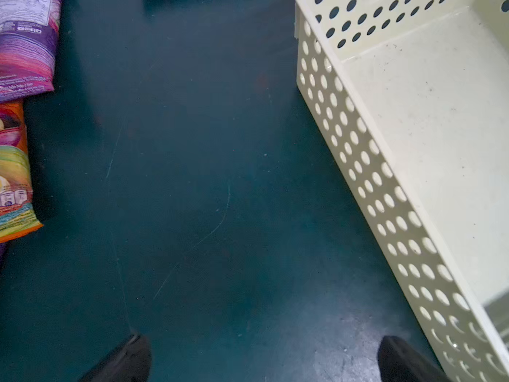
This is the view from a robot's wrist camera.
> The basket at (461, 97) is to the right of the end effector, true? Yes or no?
Yes.
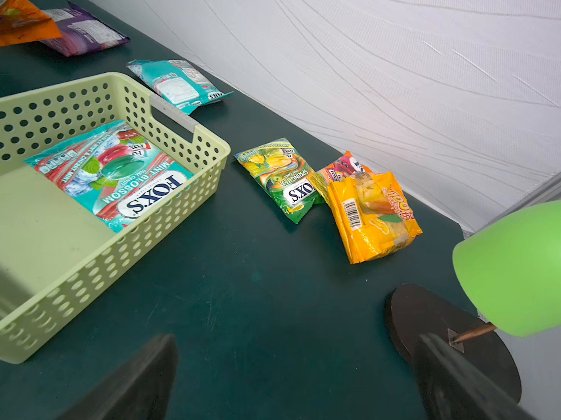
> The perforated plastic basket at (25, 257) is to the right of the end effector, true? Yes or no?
No.
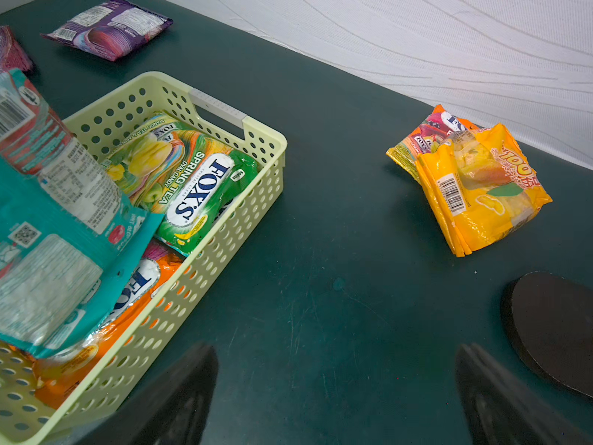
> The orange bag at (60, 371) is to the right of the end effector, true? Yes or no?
No.
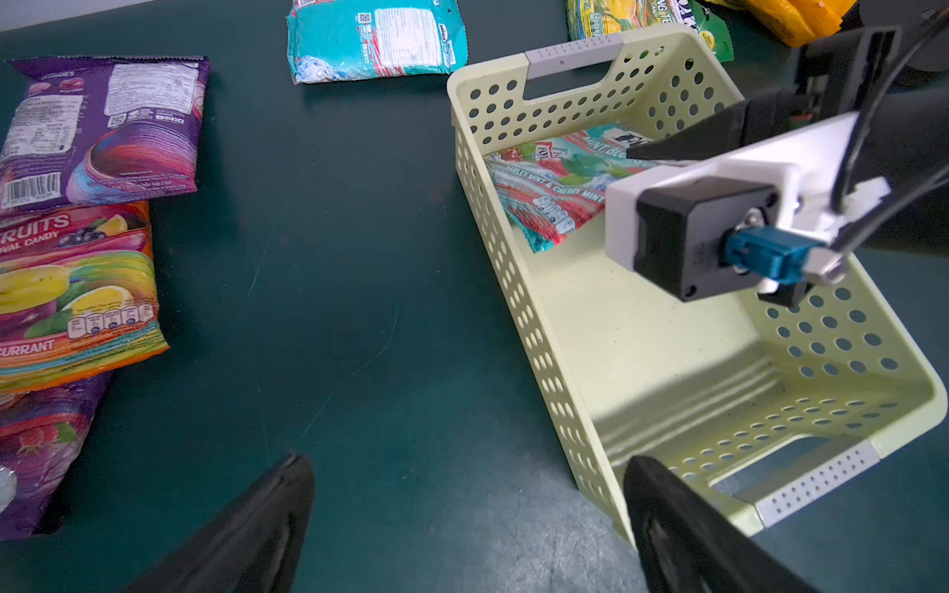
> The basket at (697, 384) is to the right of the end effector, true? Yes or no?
Yes.
